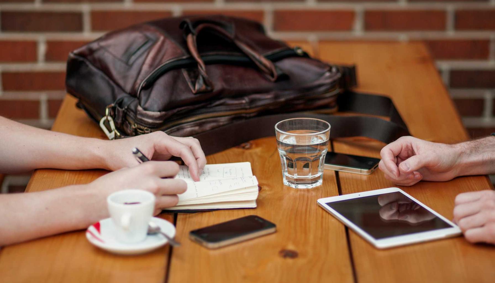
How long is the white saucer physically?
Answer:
About 10.7 cm.
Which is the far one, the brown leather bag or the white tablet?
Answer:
The brown leather bag.
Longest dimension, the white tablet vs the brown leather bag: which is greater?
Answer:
The brown leather bag.
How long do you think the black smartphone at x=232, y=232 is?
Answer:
About 10.8 cm.
